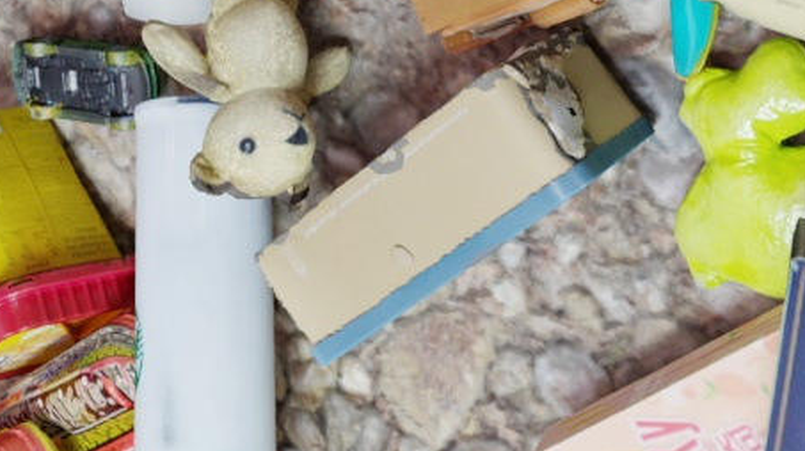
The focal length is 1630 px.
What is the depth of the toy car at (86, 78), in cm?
83.6
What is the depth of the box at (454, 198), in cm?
69.7
